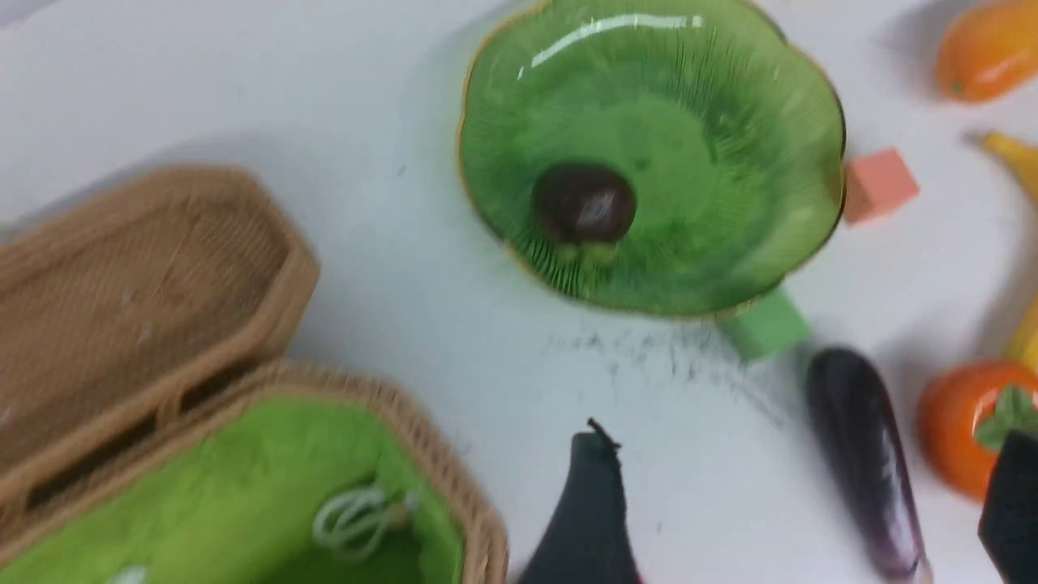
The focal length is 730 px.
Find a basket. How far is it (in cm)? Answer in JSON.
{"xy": [156, 285], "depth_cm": 41.4}
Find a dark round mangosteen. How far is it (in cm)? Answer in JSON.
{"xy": [585, 205], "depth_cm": 42.5}
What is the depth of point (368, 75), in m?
0.531
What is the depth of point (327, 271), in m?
0.480
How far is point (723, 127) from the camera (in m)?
0.518
